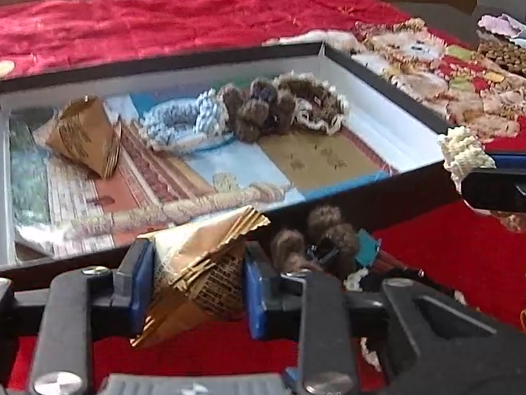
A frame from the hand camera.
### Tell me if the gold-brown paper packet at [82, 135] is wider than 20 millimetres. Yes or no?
Yes.

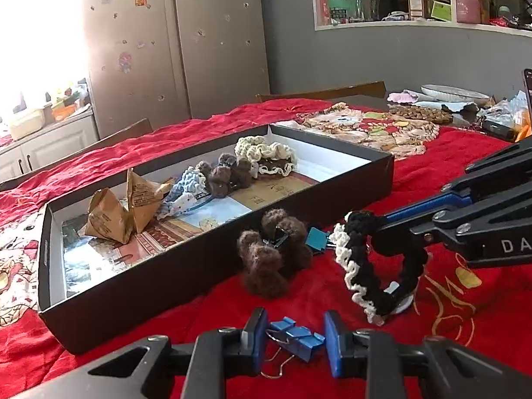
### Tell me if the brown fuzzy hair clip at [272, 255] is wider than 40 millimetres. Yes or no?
Yes.

